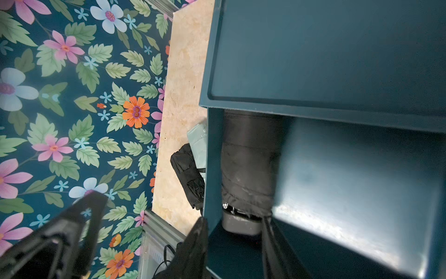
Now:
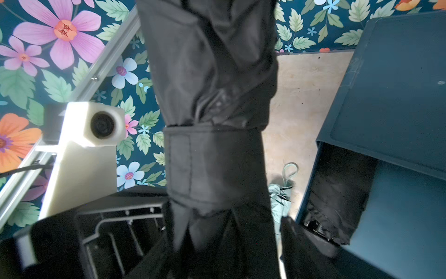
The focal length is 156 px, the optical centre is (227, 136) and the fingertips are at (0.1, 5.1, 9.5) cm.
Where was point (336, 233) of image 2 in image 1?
[250, 210]
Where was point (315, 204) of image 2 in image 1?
[223, 184]
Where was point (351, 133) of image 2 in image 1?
[228, 84]
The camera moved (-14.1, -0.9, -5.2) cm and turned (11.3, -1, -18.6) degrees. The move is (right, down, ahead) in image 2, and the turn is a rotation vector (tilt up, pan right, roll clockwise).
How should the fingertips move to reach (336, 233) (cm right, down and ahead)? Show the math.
Match in image 1: (250, 210)
Lens distortion: small
Without the rotation = (250, 210) rotated by (-11.3, 1, 18.6) degrees = (222, 256)
Shift in x = 222 - 336 = -114 px
Pixels from centre = 222 - 227 = -5 px
Depth = (focal length * move right - pixels from centre * move ahead) / shift = (156 * (-14.1) - (-5) * (-5.2)) / (-114) = (-2199.6 - 26) / (-114) = -2225.6 / (-114) = 19.5 cm
Right of the camera ≈ 13.5 cm
Down from the camera ≈ 11.2 cm
From the fingertips = (right, down, depth) - fingertips = (13.5, 11.2, 19.5) - (0.1, 5.1, 9.5) = (13.4, 6.1, 10.0) cm
Between the fingers? no
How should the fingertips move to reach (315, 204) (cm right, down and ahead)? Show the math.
Match in image 1: (223, 184)
Lens distortion: small
Without the rotation = (223, 184) rotated by (-11.3, 1, 18.6) degrees = (204, 216)
Shift in x = 204 - 315 = -111 px
Pixels from centre = 204 - 227 = -23 px
Depth = (focal length * move right - pixels from centre * move ahead) / shift = (156 * (-14.1) - (-23) * (-5.2)) / (-111) = (-2199.6 - 119.6) / (-111) = -2319.2 / (-111) = 20.9 cm
Right of the camera ≈ 11.6 cm
Down from the camera ≈ 8.4 cm
From the fingertips = (right, down, depth) - fingertips = (11.6, 8.4, 20.9) - (0.1, 5.1, 9.5) = (11.5, 3.3, 11.4) cm
Between the fingers? no
